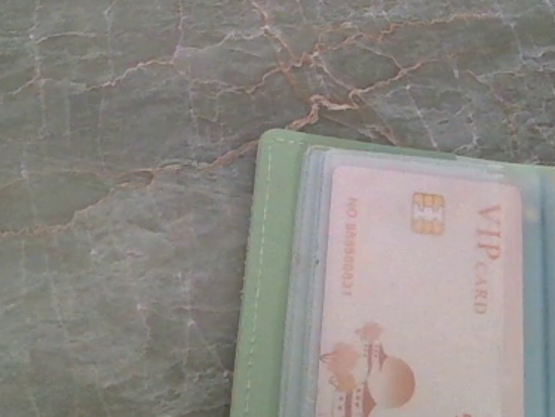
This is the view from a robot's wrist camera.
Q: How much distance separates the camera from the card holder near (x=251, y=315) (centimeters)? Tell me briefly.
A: About 15.4 cm from the camera.
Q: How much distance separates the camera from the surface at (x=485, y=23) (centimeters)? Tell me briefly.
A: About 19.3 cm from the camera.
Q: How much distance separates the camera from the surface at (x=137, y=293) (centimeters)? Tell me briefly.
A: About 16.0 cm from the camera.
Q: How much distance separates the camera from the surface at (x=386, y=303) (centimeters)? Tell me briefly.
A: About 15.4 cm from the camera.
